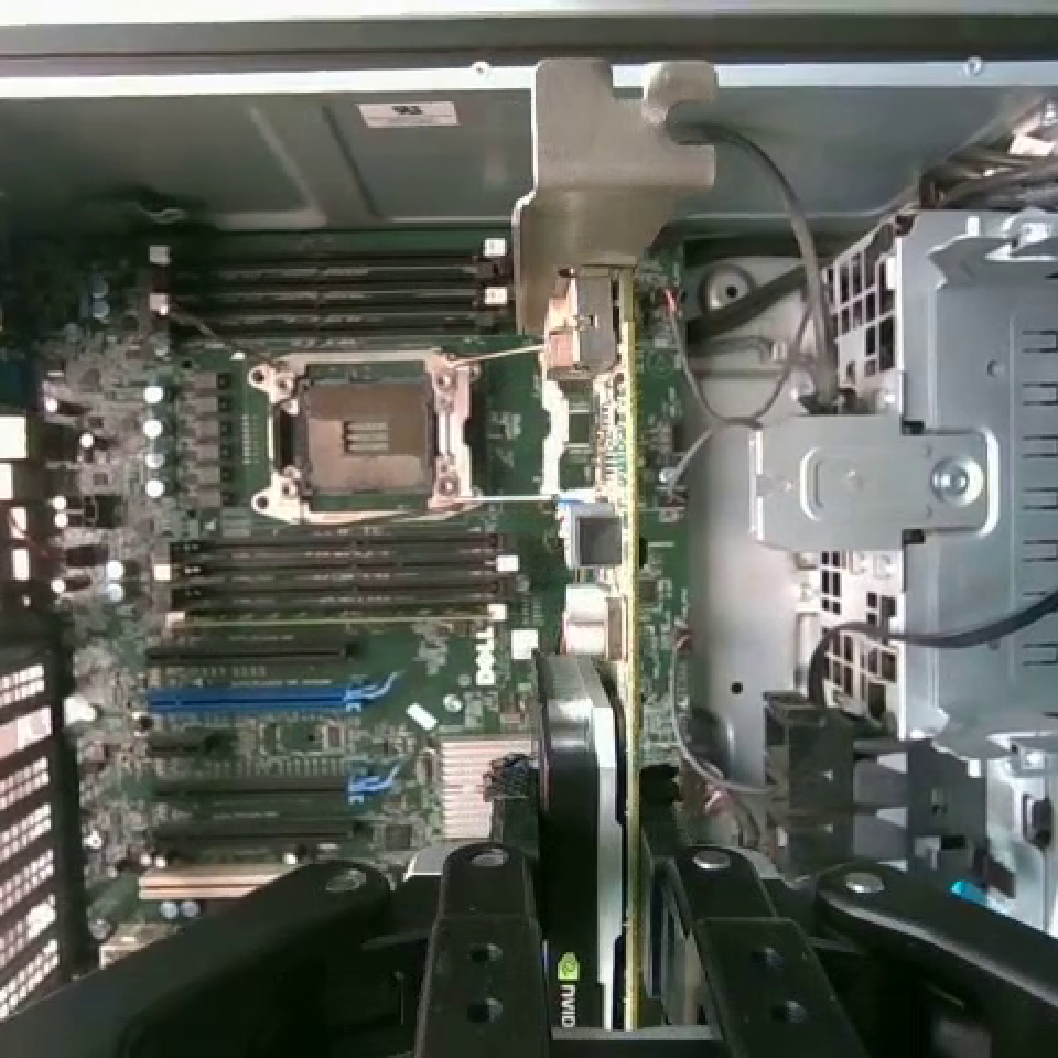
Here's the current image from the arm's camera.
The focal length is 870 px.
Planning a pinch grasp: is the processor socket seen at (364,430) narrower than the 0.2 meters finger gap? yes
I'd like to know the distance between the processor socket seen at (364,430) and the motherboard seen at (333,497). 0.033 meters
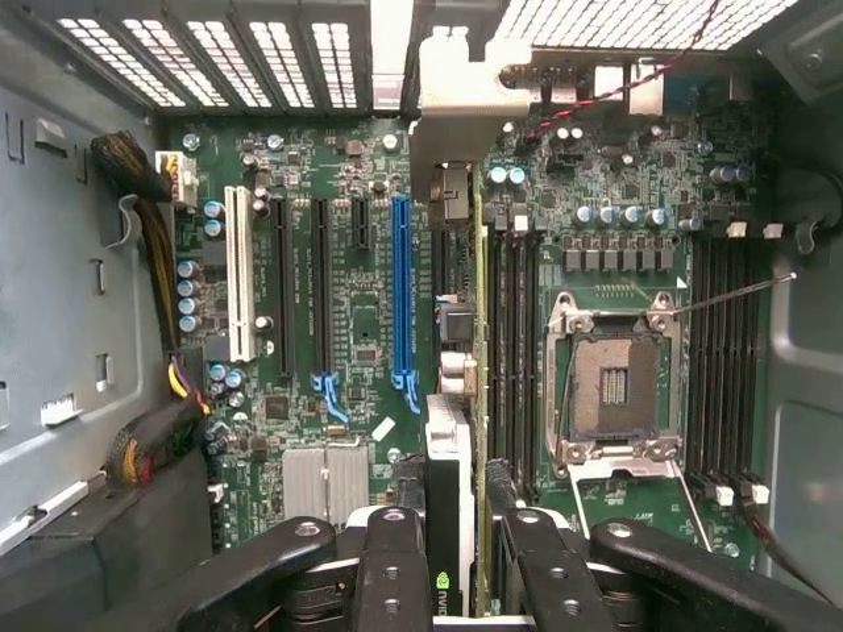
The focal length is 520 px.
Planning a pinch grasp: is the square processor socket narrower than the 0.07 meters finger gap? yes
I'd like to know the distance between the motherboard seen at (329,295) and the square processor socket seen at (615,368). 0.159 meters
